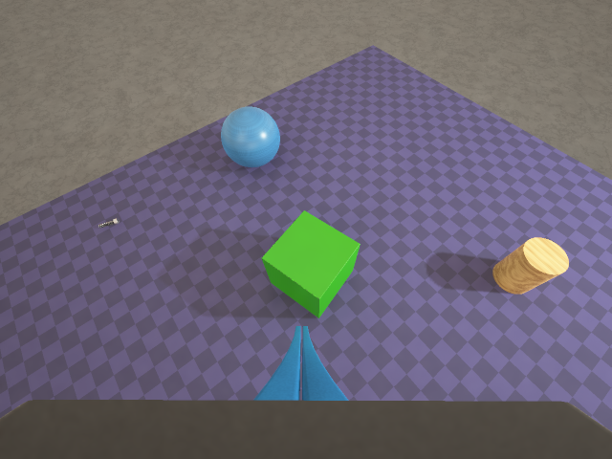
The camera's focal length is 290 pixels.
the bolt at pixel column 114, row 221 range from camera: 311 millimetres
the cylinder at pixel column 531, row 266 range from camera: 228 millimetres
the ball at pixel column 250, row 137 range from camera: 300 millimetres
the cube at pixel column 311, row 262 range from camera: 224 millimetres
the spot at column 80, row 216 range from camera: 323 millimetres
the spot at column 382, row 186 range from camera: 331 millimetres
